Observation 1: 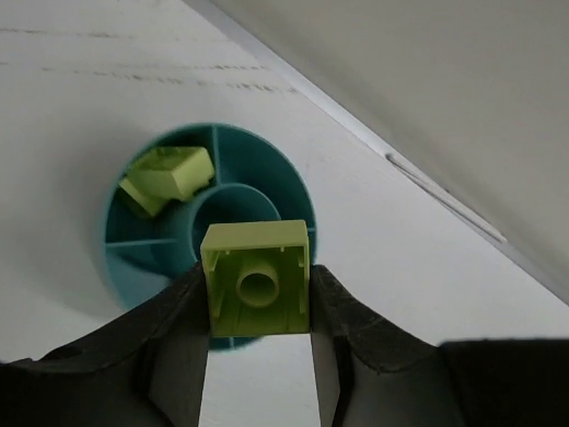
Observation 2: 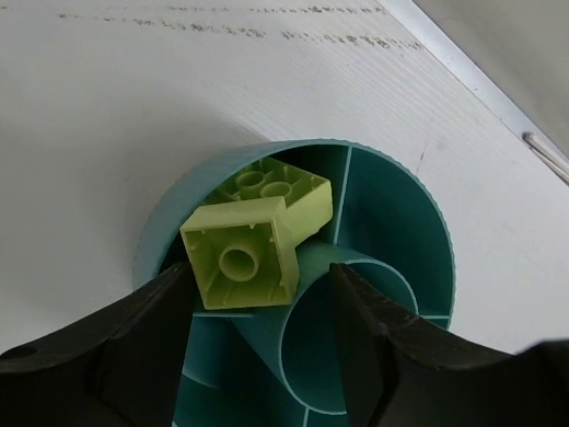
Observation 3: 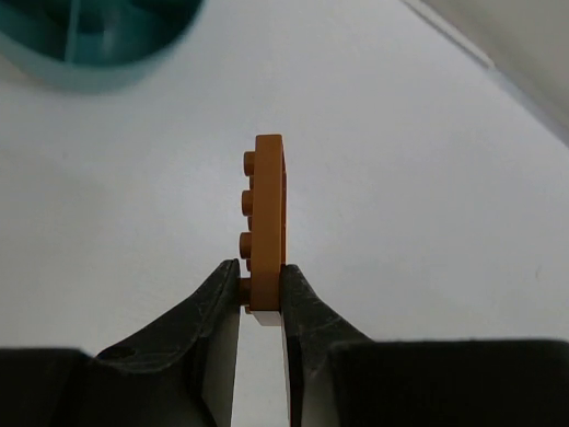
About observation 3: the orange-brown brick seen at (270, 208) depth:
144 millimetres.
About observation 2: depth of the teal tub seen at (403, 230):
226 millimetres.
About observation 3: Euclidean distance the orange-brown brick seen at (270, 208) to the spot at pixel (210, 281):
35 millimetres.
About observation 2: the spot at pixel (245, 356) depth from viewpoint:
229 millimetres.
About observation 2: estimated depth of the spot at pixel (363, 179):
219 millimetres.
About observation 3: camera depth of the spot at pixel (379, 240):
461 millimetres.
